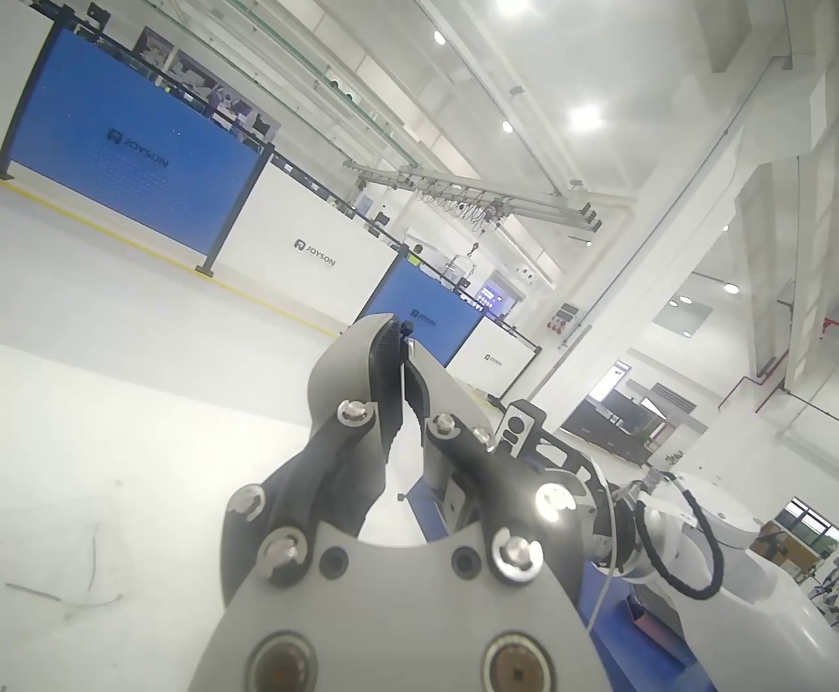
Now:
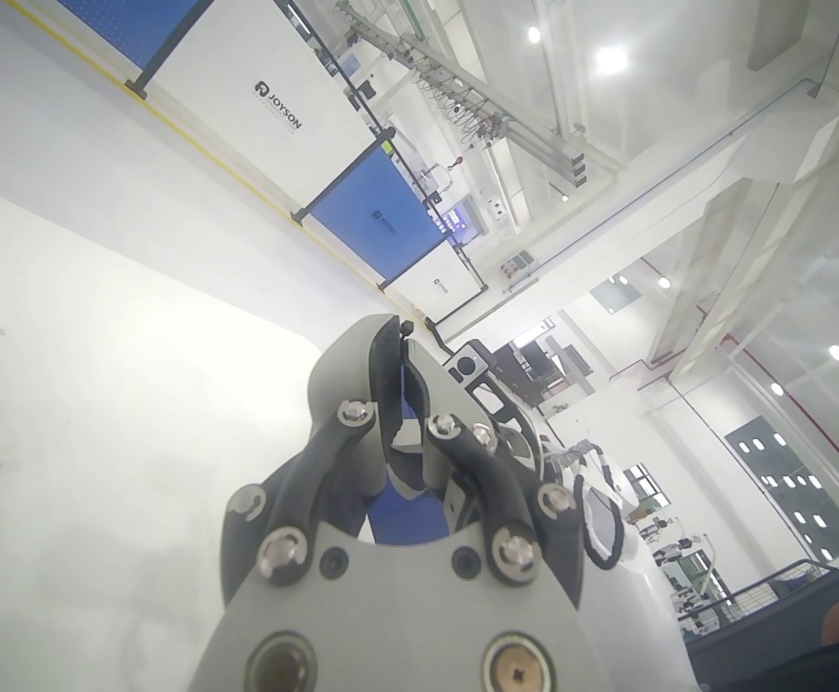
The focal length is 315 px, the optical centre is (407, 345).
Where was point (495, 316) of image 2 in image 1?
[559, 375]
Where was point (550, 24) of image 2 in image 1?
[517, 114]
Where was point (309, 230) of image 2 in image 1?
hidden
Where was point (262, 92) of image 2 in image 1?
[300, 247]
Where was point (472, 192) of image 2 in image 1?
[497, 267]
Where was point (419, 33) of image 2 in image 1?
[412, 163]
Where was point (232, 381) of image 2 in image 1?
hidden
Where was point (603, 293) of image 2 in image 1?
[670, 320]
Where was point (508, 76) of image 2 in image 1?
[497, 167]
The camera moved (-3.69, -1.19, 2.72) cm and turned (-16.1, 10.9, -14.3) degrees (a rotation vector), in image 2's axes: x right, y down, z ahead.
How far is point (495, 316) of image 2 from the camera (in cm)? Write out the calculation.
Match in image 1: (559, 375)
Lens distortion: small
Corrected for the turn = (559, 375) rotated by (16.1, -10.9, 14.3) degrees = (490, 315)
Disparity in x = 490 − 495 = -5 px, too small to triangulate
Depth by eye ≈ 437.6 cm
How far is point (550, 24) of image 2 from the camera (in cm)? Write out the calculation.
Match in image 1: (517, 114)
Lens distortion: too large to triangulate
Depth by eye ≈ 334.4 cm
